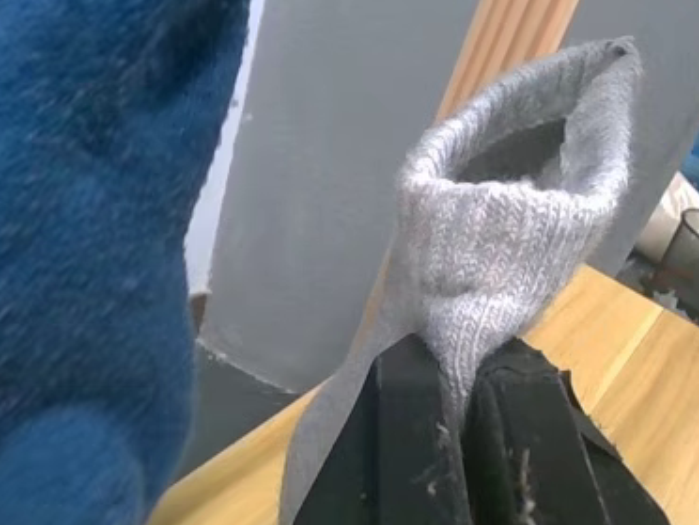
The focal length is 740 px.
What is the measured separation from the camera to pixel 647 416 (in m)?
0.36

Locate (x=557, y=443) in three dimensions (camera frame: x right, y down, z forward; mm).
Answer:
(19, 17, 67)

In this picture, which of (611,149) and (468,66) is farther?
(468,66)

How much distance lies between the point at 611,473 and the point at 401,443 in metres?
0.02

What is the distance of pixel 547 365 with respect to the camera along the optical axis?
0.08 meters

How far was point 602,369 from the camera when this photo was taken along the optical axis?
385mm

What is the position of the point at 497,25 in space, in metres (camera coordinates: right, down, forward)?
(0.067, -0.107, 0.340)

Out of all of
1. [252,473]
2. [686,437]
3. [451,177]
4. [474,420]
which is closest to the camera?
[474,420]

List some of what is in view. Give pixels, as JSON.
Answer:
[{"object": "blue socks", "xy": [0, 254]}]

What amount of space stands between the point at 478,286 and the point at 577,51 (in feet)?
0.13

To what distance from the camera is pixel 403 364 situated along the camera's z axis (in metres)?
0.08

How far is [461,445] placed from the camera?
0.250 ft

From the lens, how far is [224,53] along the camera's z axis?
121mm

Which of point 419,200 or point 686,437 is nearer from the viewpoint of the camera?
point 419,200

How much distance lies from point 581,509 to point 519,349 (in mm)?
23

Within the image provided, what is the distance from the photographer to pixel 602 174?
0.09 meters

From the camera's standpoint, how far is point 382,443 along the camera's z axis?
68mm
